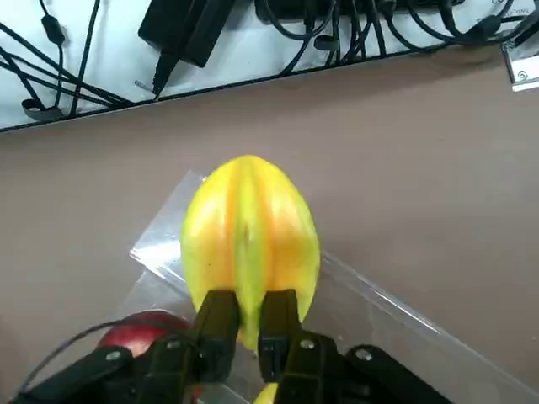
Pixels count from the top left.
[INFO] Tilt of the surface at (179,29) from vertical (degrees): 59
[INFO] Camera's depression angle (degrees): 83
